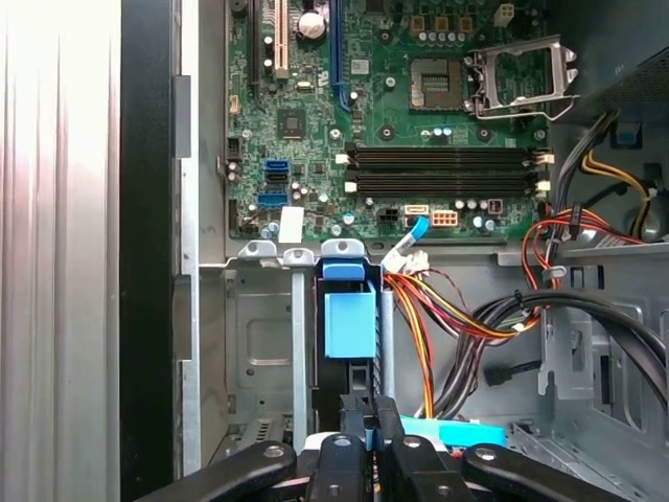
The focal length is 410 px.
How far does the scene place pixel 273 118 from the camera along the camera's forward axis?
0.312m

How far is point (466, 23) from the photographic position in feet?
1.027

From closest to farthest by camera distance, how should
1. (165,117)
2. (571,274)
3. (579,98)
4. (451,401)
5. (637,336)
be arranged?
(165,117) → (637,336) → (451,401) → (579,98) → (571,274)

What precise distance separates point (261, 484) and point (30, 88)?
36.8 centimetres

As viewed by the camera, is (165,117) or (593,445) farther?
(593,445)

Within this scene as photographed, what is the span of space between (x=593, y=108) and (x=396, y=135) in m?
0.145

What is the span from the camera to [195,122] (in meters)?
0.159

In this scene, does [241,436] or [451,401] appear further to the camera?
[241,436]

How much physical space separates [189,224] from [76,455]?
0.271 metres

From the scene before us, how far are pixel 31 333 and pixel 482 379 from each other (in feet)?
1.162

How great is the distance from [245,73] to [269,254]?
20.5 centimetres

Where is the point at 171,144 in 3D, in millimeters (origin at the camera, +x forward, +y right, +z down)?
(152, -60, -41)

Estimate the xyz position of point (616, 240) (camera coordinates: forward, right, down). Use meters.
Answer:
(0.280, 0.193, -0.011)

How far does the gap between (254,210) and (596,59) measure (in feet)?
0.838

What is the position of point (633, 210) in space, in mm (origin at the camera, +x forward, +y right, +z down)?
(327, 239, -37)

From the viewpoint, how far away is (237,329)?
32.0 cm

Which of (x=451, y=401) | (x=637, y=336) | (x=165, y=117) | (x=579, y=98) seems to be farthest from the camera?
(x=579, y=98)

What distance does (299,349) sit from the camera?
17.0 centimetres

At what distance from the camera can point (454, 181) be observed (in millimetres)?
309

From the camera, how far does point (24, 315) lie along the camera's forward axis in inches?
12.48

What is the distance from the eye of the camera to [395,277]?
0.854 feet

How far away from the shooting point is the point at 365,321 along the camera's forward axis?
168mm

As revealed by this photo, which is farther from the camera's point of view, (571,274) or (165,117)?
(571,274)
